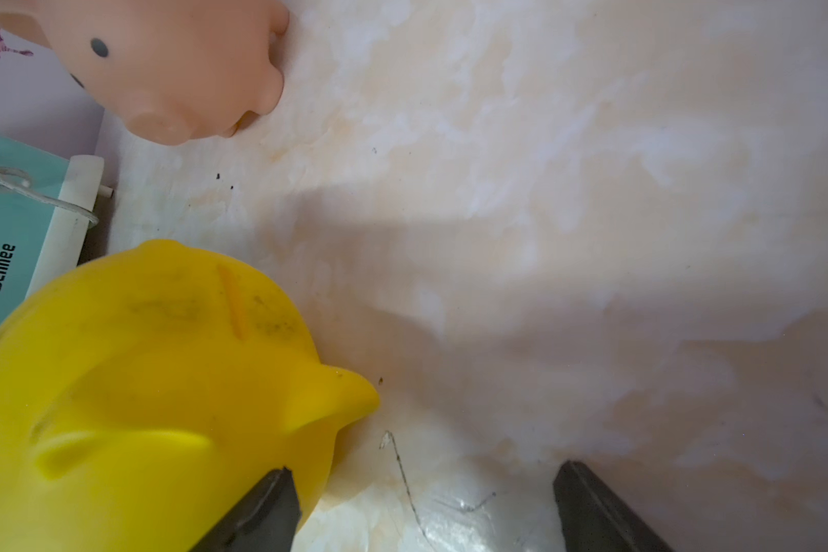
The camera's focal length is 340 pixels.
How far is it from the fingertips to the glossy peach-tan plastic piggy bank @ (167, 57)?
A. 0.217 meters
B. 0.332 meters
A

